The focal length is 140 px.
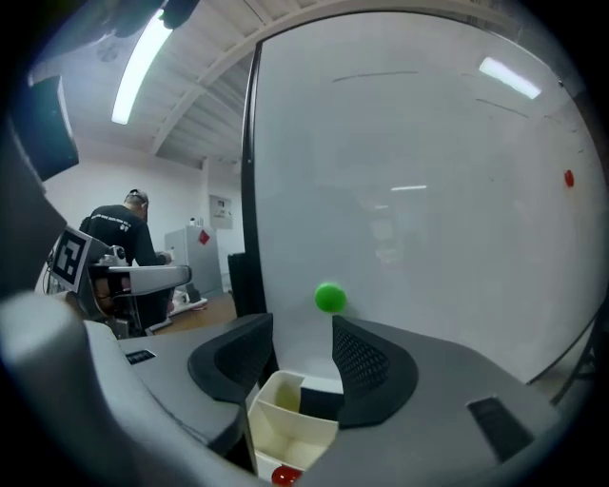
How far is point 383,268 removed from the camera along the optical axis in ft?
0.398

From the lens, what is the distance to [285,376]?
0.158 metres

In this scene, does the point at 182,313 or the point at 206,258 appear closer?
the point at 182,313

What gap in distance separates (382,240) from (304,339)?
0.136 meters

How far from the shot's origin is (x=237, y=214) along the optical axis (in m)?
2.981

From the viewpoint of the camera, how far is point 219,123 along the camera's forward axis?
65.61 inches

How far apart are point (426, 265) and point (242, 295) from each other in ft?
0.642

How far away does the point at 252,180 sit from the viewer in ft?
0.529

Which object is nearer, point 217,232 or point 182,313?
point 182,313

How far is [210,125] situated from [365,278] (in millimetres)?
2857

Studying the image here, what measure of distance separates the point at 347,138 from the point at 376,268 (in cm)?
13.5

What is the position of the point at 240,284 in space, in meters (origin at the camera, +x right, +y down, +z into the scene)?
(-0.075, 0.049, 0.157)

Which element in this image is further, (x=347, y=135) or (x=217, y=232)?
(x=217, y=232)

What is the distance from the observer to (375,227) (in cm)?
12.3

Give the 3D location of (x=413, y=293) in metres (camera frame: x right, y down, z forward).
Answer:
(0.102, 0.047, 0.112)

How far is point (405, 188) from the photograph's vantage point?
0.112 m

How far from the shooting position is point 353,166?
0.128 metres
